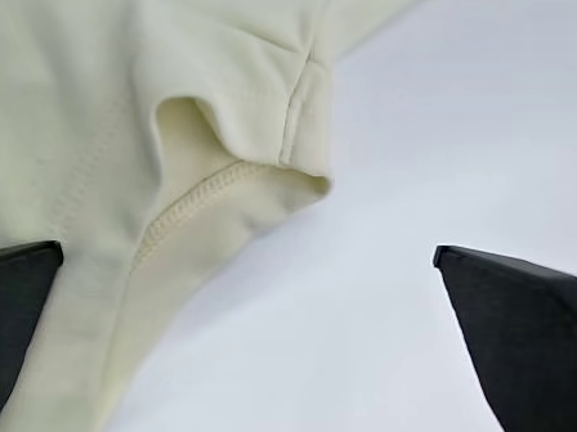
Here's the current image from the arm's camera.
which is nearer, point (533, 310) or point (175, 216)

point (533, 310)

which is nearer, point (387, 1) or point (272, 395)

point (272, 395)

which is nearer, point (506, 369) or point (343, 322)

point (506, 369)

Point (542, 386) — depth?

~2.6 in

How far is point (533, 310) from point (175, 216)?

~3.1 in

